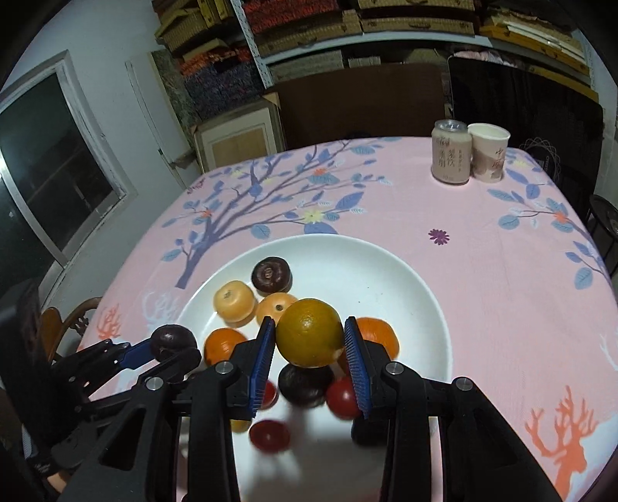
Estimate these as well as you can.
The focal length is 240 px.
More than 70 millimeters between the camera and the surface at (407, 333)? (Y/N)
Y

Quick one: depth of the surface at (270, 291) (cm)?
23.4 centimeters

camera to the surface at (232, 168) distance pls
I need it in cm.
56.1 centimeters

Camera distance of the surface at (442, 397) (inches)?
2.5 inches

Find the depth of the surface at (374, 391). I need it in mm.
69 millimeters

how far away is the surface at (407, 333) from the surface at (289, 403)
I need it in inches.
4.4 inches

